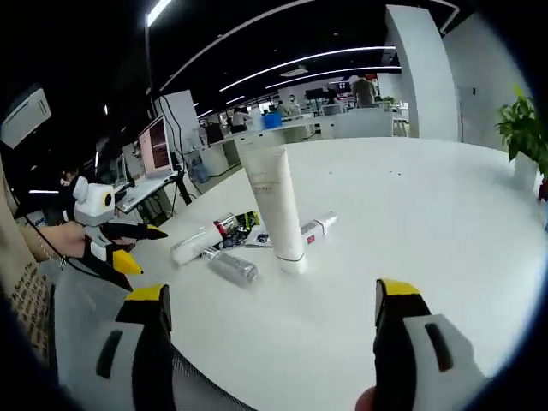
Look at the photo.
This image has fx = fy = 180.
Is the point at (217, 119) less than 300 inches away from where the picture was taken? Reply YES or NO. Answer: YES
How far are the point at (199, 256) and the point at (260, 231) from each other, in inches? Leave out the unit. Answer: 5.7
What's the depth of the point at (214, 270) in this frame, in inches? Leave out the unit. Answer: 12.1
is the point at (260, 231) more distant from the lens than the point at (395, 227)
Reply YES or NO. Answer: YES
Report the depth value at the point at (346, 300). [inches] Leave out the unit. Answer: 7.6
